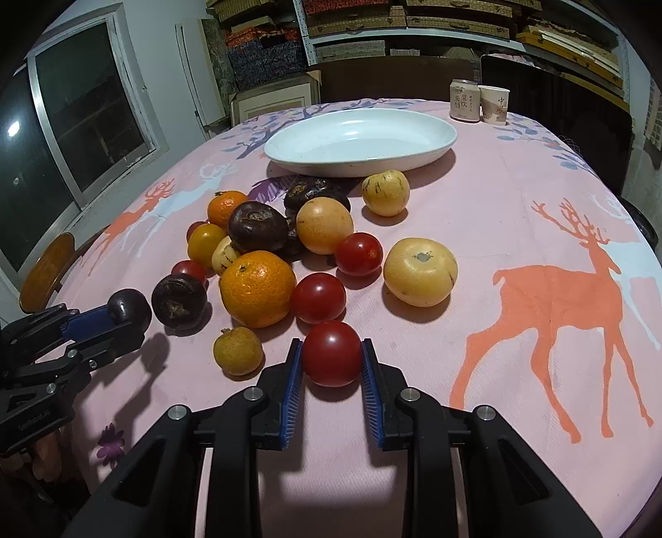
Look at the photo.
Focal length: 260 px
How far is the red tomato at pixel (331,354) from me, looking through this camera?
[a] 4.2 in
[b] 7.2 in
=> a
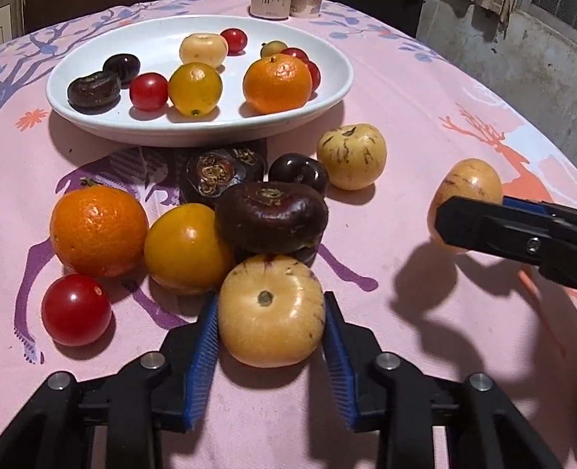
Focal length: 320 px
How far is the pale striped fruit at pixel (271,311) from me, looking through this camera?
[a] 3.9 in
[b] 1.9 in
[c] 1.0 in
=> a
